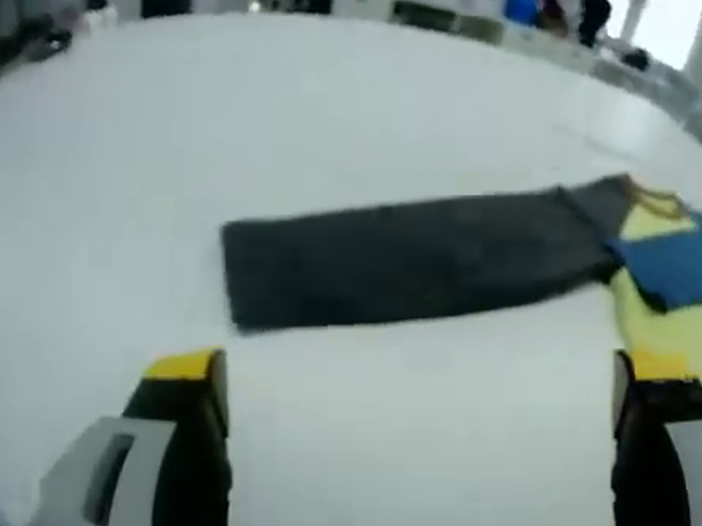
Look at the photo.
> Work out how far the spot at [544, 290] is from the camera's viewpoint. Give it in cm.
roughly 22.5cm
> Work out how far the spot at [698, 261] is from the camera's viewpoint. Give it in cm.
roughly 25.0cm
> Work out how far the spot at [358, 123] is from the camera's viewpoint. Give it in cm.
roughly 37.5cm
> Work out how far the spot at [533, 112] is from the camera's viewpoint. Give it in cm.
roughly 47.5cm
